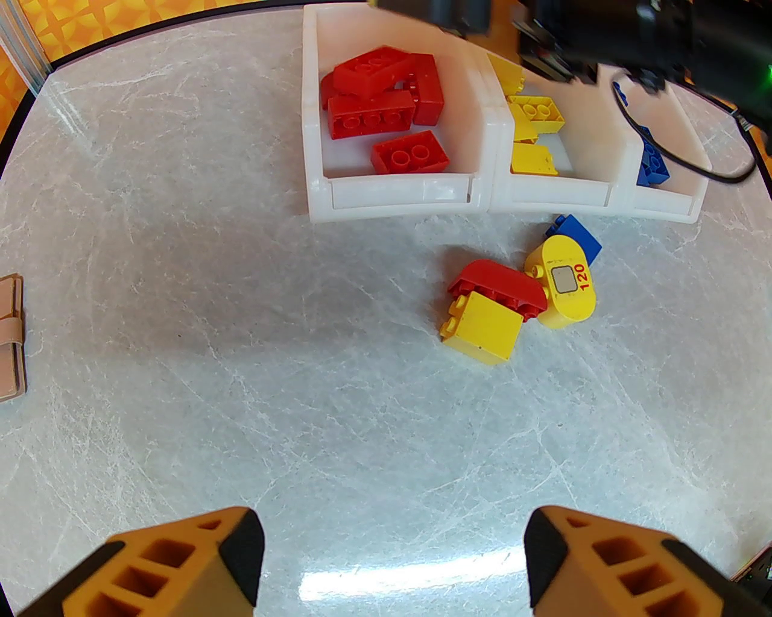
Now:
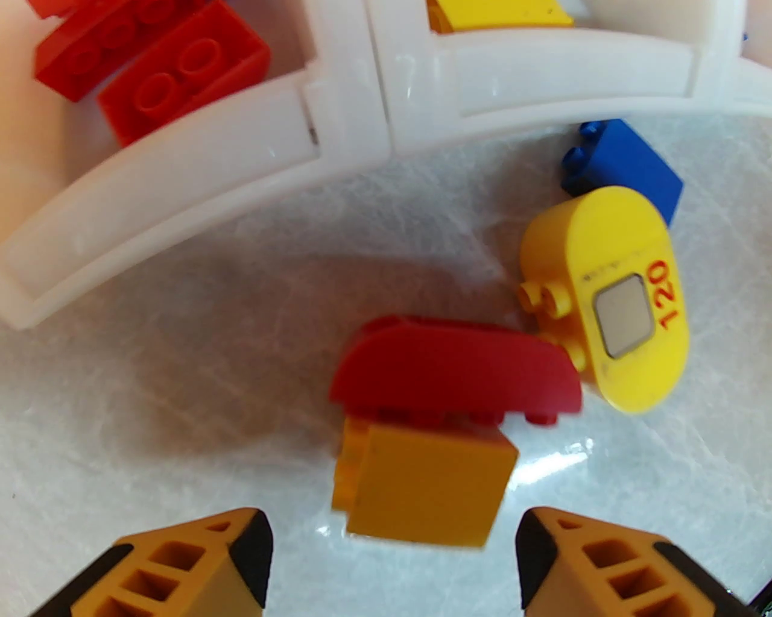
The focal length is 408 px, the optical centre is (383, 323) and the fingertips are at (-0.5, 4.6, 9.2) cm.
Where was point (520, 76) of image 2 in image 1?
[534, 192]
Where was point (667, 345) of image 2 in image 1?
[584, 296]
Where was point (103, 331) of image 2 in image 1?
[333, 248]
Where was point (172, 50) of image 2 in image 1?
[408, 144]
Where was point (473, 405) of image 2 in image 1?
[510, 294]
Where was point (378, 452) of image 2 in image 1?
[474, 301]
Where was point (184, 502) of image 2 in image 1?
[350, 341]
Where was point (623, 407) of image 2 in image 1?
[565, 315]
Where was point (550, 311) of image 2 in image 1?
[536, 275]
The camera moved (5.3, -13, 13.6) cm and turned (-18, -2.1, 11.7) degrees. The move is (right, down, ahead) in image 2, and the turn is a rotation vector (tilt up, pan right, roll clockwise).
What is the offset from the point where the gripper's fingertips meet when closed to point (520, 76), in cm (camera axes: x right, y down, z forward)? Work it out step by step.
Same point in image 1: (534, 192)
Lens distortion: too large to triangulate
Depth ~ 7.5 cm
Right of the camera ~ 3.1 cm
Down from the camera ~ -5.6 cm
From the fingertips = (right, down, depth) - fingertips = (3.1, -5.6, 7.5) - (-0.5, 4.6, 9.2) = (3.6, -10.2, -1.7) cm
Between the fingers? no
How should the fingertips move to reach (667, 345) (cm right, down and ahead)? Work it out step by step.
Same point in image 1: (584, 296)
Lens distortion: too large to triangulate
Depth ~ 9.3 cm
Right of the camera ~ 8.0 cm
Down from the camera ~ 0.6 cm
From the fingertips = (right, down, depth) - fingertips = (8.0, 0.6, 9.3) - (-0.5, 4.6, 9.2) = (8.5, -4.0, 0.1) cm
Between the fingers? no
